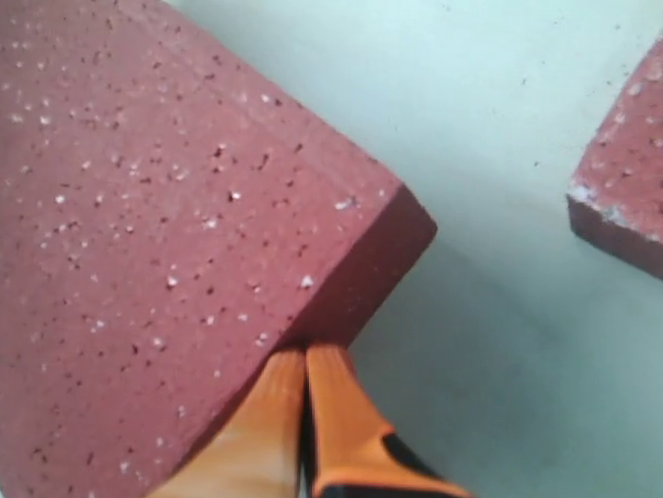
fingers to the brick near (170,224) how far
Give it in inches. Format: JSON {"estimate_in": 2.0}
